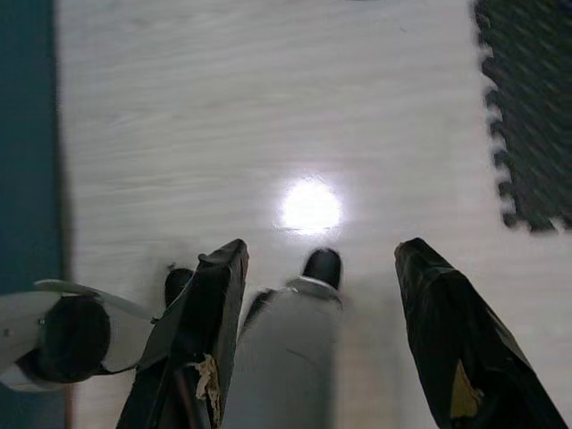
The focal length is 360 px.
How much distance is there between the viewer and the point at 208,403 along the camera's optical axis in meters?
0.07

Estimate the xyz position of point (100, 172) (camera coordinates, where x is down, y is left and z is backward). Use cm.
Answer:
(-8.0, 41.4, -81.7)

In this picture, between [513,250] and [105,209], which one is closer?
[513,250]

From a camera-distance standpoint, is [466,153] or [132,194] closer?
[466,153]

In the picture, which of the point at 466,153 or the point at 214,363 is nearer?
the point at 214,363

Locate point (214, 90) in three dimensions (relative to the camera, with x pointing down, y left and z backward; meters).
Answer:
(-0.251, 0.148, -0.775)

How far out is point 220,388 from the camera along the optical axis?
0.07 metres

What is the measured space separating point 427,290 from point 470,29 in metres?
0.71

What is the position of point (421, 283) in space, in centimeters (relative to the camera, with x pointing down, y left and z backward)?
(1.7, -3.1, -8.2)

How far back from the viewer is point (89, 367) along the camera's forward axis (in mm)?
340

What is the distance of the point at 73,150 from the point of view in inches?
32.92

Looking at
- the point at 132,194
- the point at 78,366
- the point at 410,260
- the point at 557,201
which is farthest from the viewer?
the point at 132,194

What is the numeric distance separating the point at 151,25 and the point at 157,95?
0.528ft

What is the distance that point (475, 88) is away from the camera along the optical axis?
2.036ft

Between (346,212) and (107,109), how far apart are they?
588 mm

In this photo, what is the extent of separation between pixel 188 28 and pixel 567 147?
76.4 cm

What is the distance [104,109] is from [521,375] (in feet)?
3.02

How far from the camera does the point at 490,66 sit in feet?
2.05

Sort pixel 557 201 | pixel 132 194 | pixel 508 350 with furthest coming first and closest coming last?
pixel 132 194 > pixel 557 201 > pixel 508 350

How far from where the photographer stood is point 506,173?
0.60 metres

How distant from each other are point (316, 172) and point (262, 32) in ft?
1.11

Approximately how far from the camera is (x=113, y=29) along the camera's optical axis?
0.83 metres

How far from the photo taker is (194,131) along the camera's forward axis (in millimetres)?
775
